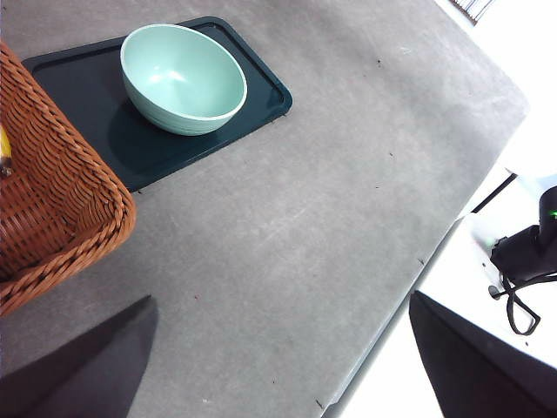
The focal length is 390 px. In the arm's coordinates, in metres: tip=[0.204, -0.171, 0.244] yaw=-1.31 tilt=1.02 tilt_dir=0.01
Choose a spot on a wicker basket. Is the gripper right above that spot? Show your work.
Wicker basket: at (68, 211)
Going straight down, the gripper lands at: (177, 412)
Offset right in the image: about -0.109 m
Offset up in the image: about 0.131 m
Image right, in the arm's axes = (cos(yaw), sin(yaw)) = (cos(-1.31), sin(-1.31)) = (0.258, -0.966)
Image up, in the arm's axes = (-sin(yaw), cos(yaw)) = (0.966, 0.258)
Move = offset right * image right + offset up * image up = -0.109 * (0.258, -0.966) + 0.131 * (0.966, 0.258) = (0.098, 0.139) m
Goal = tip + move = (0.204, -0.171) + (0.098, 0.139) = (0.302, -0.032) m
Length of the move = sqrt(0.098^2 + 0.139^2) = 0.170 m
Lined up (within 0.02 m)? 0.170 >= 0.02, so no
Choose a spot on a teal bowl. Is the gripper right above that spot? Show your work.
Teal bowl: at (184, 82)
Going straight down, the gripper lands at: (177, 412)
Offset right in the image: about -0.045 m
Offset up in the image: about 0.321 m
Image right, in the arm's axes = (cos(yaw), sin(yaw)) = (cos(-1.31), sin(-1.31)) = (0.258, -0.966)
Image up, in the arm's axes = (-sin(yaw), cos(yaw)) = (0.966, 0.258)
Move = offset right * image right + offset up * image up = -0.045 * (0.258, -0.966) + 0.321 * (0.966, 0.258) = (0.298, 0.126) m
Goal = tip + move = (0.204, -0.171) + (0.298, 0.126) = (0.502, -0.045) m
Length of the move = sqrt(0.298^2 + 0.126^2) = 0.324 m
Lined up (within 0.02 m)? 0.324 >= 0.02, so no
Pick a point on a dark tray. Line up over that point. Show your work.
Dark tray: at (80, 77)
Going straight down, the gripper lands at: (177, 412)
Offset right in the image: about -0.142 m
Offset up in the image: about 0.287 m
Image right, in the arm's axes = (cos(yaw), sin(yaw)) = (cos(-1.31), sin(-1.31)) = (0.258, -0.966)
Image up, in the arm's axes = (-sin(yaw), cos(yaw)) = (0.966, 0.258)
Move = offset right * image right + offset up * image up = -0.142 * (0.258, -0.966) + 0.287 * (0.966, 0.258) = (0.241, 0.211) m
Goal = tip + move = (0.204, -0.171) + (0.241, 0.211) = (0.445, 0.040) m
Length of the move = sqrt(0.241^2 + 0.211^2) = 0.320 m
Lined up before moving (within 0.02 m)? 0.320 >= 0.02, so no
